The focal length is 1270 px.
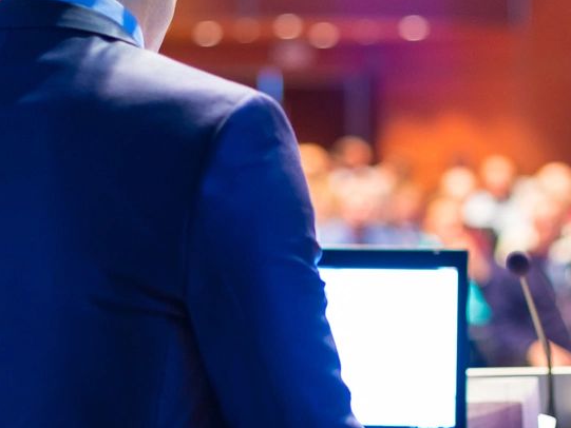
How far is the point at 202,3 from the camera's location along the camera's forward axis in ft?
35.2

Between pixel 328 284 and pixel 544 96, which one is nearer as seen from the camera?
pixel 328 284

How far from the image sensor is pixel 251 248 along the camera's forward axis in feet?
3.67

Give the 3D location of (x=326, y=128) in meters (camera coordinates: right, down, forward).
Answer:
(0.42, -0.88, 13.00)

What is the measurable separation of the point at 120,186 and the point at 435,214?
19.1 ft

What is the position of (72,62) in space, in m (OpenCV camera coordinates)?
(-0.19, -0.14, 1.18)

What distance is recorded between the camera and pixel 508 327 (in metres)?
5.60

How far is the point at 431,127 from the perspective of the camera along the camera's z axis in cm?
1298

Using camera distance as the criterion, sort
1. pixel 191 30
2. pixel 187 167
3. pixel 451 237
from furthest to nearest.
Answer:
pixel 191 30
pixel 451 237
pixel 187 167

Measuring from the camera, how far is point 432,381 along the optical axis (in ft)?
7.38

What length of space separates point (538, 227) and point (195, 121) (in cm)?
526

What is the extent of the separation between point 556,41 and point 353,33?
1.88 meters

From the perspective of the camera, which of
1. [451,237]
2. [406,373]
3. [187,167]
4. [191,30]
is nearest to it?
[187,167]

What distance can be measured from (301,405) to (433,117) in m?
11.9

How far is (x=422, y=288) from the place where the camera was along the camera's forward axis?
89.3 inches

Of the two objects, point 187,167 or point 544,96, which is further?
point 544,96

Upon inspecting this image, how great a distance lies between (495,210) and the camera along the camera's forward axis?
928 cm

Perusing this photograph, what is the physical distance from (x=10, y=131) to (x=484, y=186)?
33.2 ft

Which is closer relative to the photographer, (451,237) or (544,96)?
(451,237)

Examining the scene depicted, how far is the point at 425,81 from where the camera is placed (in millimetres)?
12946

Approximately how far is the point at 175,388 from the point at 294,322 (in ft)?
0.41

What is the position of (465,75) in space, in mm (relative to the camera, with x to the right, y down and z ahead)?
(1789, -1378, 12486)

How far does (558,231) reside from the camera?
6535 millimetres
